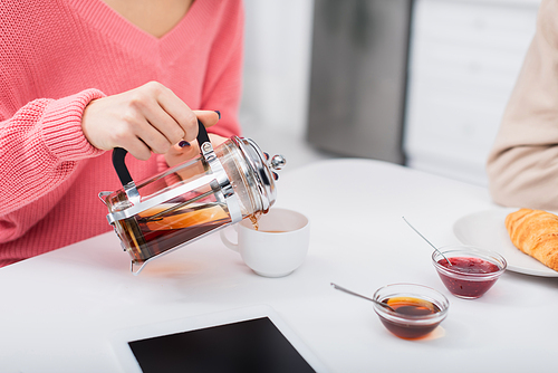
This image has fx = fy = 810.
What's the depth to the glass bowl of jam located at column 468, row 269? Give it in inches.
36.2 in
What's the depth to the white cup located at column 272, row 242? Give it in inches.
36.7 in
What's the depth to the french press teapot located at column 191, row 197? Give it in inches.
34.6 in
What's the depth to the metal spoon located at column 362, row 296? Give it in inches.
33.6 in
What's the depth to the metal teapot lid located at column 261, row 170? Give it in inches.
34.6 in
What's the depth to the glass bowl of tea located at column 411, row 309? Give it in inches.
33.4 in
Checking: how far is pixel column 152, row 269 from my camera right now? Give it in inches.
38.5 in
